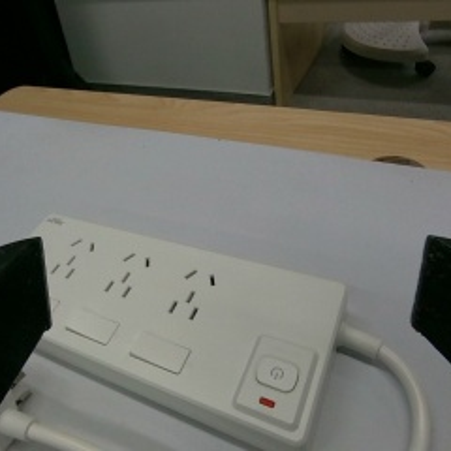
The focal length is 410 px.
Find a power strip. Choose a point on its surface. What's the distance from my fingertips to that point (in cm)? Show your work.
Where the fingertips would meet: pixel (227, 249), depth ≈ 11.2 cm
Power strip: pixel (202, 327), depth ≈ 20.9 cm
Ahead = object depth − fingertip depth = 20.9 − 11.2 = 9.7 cm
Right of the fingertips ≈ -0.5 cm
Down from the fingertips ≈ 4.6 cm
Straight-line distance = √(ahead² + right² + down²) = √(9.7² + (-0.5)² + 4.6²) = 10.7 cm
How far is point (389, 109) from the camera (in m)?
1.406
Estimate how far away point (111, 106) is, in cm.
51.0
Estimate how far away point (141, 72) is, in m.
1.639
